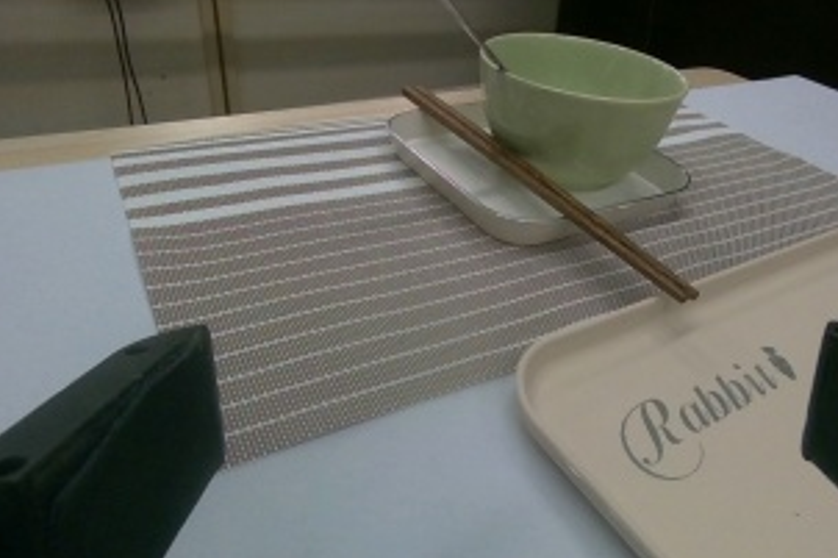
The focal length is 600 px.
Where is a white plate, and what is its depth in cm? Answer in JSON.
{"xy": [511, 212], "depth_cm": 33.0}
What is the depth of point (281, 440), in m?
0.200
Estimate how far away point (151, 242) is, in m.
0.279
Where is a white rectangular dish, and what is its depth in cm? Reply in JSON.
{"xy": [731, 517], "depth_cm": 19.1}
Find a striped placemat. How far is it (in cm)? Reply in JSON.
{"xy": [373, 309], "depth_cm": 25.9}
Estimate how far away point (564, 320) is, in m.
0.266
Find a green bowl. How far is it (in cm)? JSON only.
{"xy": [575, 73], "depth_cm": 39.6}
